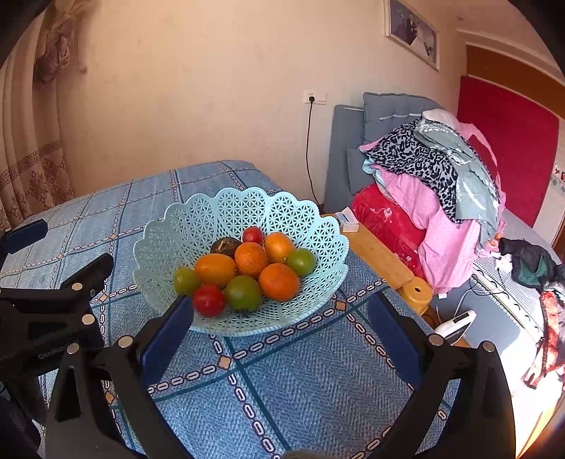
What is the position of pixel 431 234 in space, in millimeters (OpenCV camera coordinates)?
(756, 5, 896)

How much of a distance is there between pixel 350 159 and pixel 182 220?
1.334 metres

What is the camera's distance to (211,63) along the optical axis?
849 mm

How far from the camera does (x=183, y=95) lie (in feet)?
2.909

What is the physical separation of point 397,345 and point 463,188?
42.34 inches

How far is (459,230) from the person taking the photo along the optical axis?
0.777m

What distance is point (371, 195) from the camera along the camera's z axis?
1.300m

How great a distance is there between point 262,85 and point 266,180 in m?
0.947

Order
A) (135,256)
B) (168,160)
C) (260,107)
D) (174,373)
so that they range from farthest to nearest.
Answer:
(260,107) → (168,160) → (135,256) → (174,373)

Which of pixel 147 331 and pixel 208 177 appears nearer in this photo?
pixel 147 331

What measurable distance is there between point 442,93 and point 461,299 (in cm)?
255.3

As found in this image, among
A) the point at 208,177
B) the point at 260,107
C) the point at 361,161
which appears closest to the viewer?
the point at 208,177

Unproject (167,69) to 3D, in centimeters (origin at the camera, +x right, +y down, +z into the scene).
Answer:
(-57.3, -83.8, 75.9)

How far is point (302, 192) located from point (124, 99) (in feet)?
4.441

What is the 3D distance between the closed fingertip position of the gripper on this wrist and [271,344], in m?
0.075

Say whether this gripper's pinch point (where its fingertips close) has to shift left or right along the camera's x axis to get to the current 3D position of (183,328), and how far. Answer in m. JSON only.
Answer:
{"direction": "left", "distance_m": 0.048}

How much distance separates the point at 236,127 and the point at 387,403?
1.300 metres

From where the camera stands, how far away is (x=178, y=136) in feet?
3.288

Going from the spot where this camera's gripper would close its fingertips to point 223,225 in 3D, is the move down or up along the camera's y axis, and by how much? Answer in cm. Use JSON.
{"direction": "up", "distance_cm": 4.7}

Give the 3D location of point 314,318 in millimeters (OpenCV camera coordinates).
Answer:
(34, 83, 198)

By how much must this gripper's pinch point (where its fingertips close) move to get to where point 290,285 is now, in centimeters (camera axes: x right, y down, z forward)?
(0.8, 1.1, 6.5)

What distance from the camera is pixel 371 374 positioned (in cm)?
14.6

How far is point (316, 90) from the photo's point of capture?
3.911ft

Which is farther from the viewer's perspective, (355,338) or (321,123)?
(321,123)

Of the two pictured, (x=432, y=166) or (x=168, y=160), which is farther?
(x=168, y=160)

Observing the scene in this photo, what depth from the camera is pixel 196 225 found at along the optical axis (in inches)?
10.70

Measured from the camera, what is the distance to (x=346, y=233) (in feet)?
3.578
